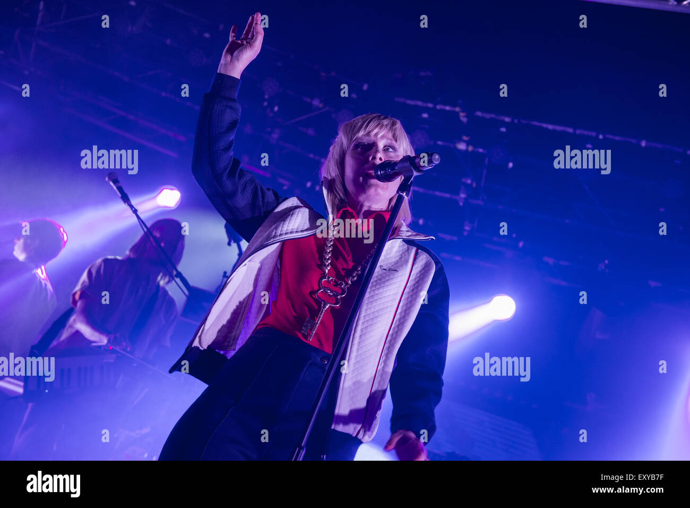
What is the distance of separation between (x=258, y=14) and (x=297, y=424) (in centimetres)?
157

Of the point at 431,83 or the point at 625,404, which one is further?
the point at 625,404

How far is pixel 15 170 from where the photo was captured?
15.5 ft

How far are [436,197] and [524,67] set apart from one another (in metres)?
1.69

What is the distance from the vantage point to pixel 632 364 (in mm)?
5852

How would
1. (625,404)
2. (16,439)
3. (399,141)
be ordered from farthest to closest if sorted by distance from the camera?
1. (625,404)
2. (16,439)
3. (399,141)

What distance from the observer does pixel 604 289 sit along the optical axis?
18.6 feet

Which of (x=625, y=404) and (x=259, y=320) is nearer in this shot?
(x=259, y=320)

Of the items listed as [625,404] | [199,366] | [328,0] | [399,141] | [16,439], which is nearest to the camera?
[199,366]

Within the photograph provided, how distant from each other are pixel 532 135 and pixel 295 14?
2.76m

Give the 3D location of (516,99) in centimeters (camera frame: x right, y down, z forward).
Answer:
(179, -161, 466)

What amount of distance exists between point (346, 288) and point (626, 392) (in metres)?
5.77

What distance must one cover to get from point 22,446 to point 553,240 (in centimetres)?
576

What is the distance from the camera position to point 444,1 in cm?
420

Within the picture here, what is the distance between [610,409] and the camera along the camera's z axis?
5883 mm

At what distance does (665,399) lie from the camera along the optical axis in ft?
18.6

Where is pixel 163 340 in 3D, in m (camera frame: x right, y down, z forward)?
(-1.86, 0.89, 4.57)

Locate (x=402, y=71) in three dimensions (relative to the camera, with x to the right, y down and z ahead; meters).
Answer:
(0.58, -1.86, 4.55)

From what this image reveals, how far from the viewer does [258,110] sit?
15.9 ft

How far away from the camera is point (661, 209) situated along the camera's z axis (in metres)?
4.98

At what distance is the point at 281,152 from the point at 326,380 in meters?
4.15

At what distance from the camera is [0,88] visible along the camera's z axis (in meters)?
4.68

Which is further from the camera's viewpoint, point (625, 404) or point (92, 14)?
point (625, 404)
